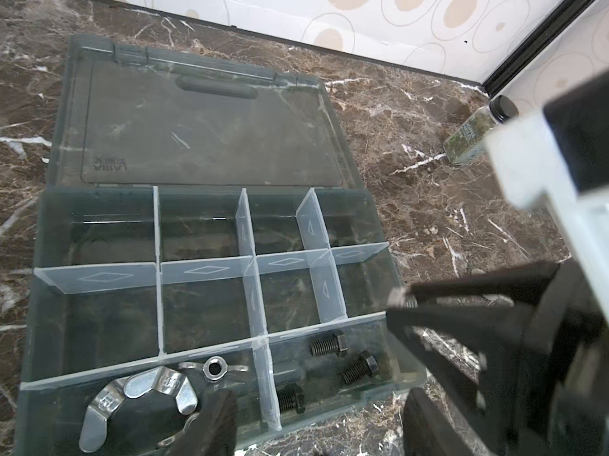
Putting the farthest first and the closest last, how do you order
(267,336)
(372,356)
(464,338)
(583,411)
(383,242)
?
1. (383,242)
2. (372,356)
3. (267,336)
4. (464,338)
5. (583,411)

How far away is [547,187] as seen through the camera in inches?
3.94

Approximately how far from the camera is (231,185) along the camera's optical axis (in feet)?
1.133

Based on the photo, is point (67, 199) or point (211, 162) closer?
point (67, 199)

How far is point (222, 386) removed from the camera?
0.857 ft

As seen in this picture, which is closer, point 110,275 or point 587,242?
point 587,242

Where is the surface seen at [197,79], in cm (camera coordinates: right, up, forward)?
(-13.2, 17.2, 38.8)

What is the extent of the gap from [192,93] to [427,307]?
14.07 inches

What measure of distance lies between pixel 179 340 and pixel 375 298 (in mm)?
204

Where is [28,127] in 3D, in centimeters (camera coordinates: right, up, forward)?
(-25.8, 8.8, 30.1)

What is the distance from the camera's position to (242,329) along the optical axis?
0.937 ft

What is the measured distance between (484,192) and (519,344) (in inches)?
18.49

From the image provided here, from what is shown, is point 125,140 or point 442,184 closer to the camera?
point 125,140

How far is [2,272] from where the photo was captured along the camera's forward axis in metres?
0.248

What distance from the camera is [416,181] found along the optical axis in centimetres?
45.7

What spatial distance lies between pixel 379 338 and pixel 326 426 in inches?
3.89

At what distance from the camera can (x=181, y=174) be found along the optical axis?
33.3cm

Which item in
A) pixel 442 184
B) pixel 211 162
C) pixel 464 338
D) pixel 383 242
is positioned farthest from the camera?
pixel 442 184

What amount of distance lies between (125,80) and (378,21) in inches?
16.49

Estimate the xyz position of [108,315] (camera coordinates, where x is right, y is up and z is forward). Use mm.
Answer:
(-161, -68, 258)

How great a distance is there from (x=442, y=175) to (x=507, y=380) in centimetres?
42.3

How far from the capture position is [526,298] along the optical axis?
0.481 ft

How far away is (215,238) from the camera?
1.033 feet
